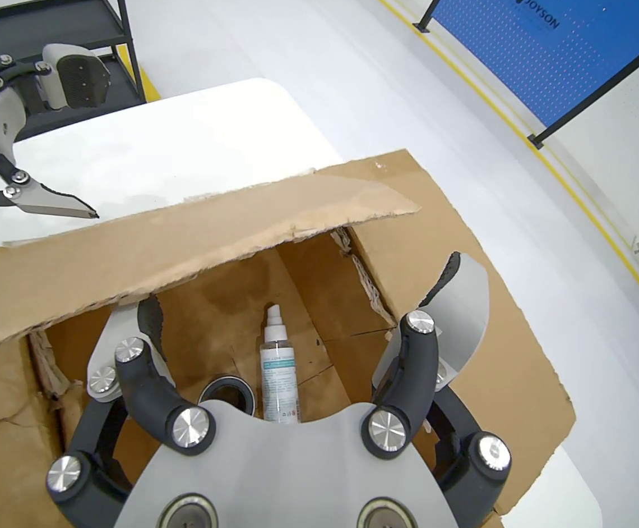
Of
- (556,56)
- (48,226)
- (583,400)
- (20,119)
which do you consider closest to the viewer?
(20,119)

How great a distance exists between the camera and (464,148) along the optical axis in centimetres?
180.0

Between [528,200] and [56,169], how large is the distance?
235.3cm

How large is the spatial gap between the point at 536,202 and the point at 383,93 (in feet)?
4.27

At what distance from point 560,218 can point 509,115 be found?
3.229 ft

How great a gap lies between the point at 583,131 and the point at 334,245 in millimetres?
2747

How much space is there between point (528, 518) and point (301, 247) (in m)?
0.49

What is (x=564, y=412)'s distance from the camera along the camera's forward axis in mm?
239

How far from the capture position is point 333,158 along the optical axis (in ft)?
1.54

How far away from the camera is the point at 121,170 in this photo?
33.9 cm

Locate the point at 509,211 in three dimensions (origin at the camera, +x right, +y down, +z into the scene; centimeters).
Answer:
(120.1, -32.9, 172.2)

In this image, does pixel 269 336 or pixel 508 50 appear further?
pixel 508 50

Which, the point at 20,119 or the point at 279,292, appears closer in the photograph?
the point at 20,119

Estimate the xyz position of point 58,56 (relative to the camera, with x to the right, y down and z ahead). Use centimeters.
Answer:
(-19.5, -15.3, 16.6)

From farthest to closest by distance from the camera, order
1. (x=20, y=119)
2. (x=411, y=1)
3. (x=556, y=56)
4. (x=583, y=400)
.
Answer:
(x=411, y=1) → (x=556, y=56) → (x=583, y=400) → (x=20, y=119)

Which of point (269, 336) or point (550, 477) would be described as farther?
point (550, 477)

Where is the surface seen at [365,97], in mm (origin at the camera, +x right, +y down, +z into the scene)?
(285, -1058, 1659)

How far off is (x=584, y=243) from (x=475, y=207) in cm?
101.2

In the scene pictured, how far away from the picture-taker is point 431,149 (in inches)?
66.26

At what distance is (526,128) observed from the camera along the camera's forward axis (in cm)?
219.4

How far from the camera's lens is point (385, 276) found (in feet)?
0.75

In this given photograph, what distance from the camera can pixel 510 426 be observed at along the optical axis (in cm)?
21.9

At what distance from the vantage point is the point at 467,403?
214 millimetres
